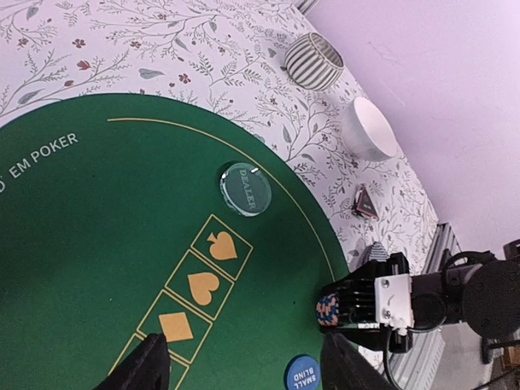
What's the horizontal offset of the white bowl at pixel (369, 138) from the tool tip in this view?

right 7.5 inches

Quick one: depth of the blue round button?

10.5 inches

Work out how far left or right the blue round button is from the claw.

right 2.4 inches

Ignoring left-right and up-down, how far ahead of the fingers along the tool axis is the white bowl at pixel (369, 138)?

13.8 inches

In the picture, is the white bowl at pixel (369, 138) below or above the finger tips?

above

